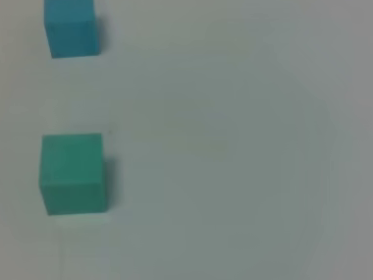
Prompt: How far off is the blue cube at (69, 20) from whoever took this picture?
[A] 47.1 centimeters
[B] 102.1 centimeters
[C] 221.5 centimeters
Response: A

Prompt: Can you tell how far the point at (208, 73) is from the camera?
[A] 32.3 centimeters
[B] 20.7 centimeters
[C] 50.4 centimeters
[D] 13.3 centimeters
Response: C

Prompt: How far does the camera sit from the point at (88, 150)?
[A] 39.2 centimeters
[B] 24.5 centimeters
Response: A

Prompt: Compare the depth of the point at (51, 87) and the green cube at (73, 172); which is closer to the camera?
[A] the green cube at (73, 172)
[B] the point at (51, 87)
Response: A

